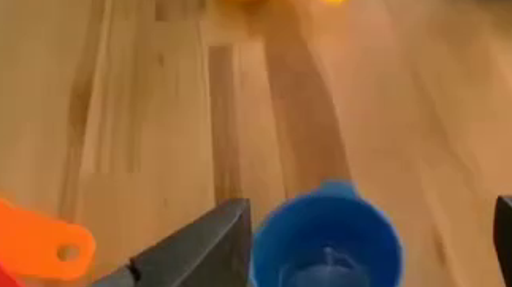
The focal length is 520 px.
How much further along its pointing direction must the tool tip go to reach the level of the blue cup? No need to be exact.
Something like 152 mm.
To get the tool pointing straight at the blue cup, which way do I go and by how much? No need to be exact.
Move 13 mm to the left and 118 mm down.
